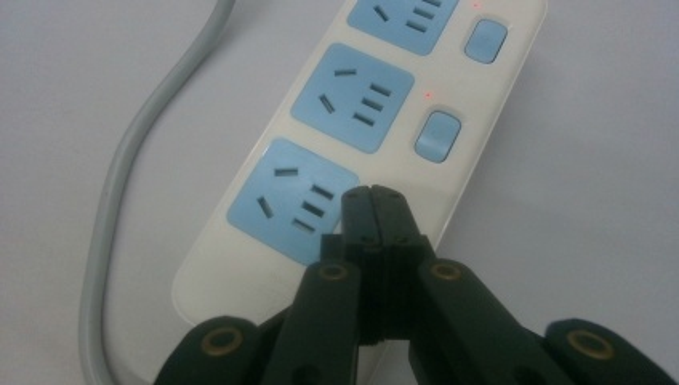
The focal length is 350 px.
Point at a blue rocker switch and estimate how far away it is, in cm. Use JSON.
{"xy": [436, 135], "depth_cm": 11.8}
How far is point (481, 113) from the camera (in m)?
0.119
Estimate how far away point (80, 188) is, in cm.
15.3
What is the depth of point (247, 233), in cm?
11.3
